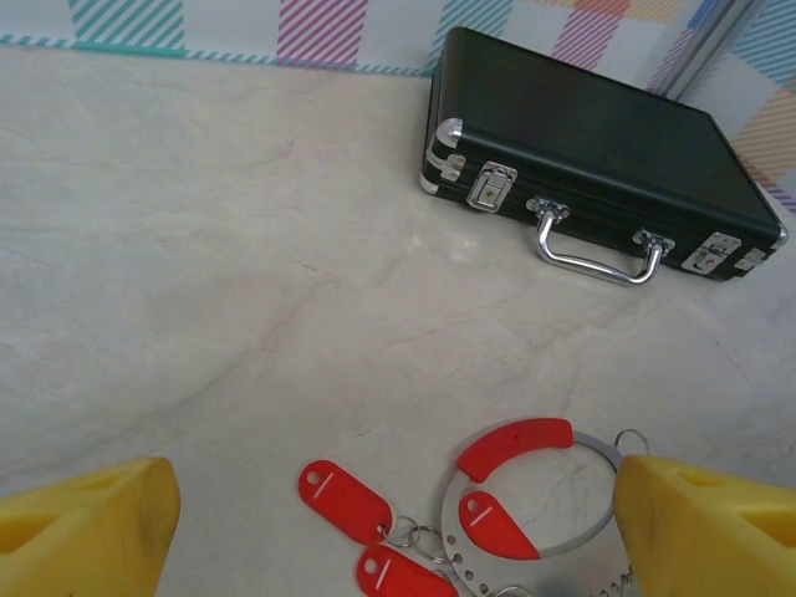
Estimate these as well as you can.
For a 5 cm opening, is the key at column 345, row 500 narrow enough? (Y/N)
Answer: Y
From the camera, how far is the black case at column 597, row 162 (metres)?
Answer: Depth: 0.375 m.
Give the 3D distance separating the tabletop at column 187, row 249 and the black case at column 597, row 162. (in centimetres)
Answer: About 30.4 cm.
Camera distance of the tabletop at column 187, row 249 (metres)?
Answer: About 0.300 m.
